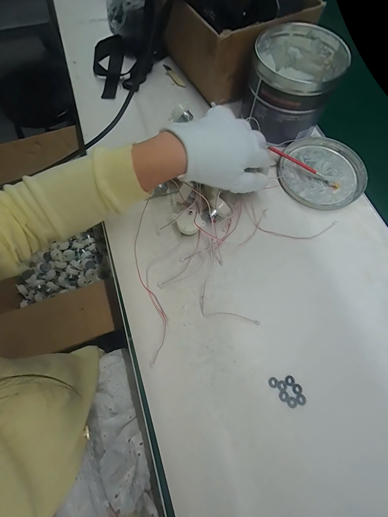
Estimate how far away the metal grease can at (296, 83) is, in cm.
36.9
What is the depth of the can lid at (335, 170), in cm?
37.4
